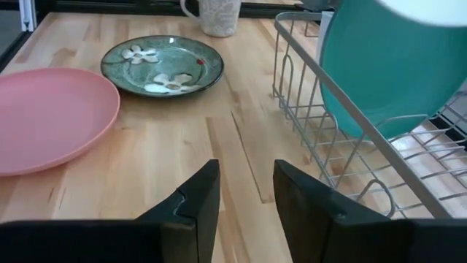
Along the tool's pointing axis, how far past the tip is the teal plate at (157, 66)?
36.2 centimeters.
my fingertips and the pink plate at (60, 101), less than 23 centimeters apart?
No.
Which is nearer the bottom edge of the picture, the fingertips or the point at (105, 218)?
The point at (105, 218).
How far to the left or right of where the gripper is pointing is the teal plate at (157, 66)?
15.1 centimeters left.
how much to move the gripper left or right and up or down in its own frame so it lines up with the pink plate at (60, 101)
26.5 centimeters left / 2.7 centimeters down.
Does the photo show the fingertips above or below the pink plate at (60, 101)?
Below.
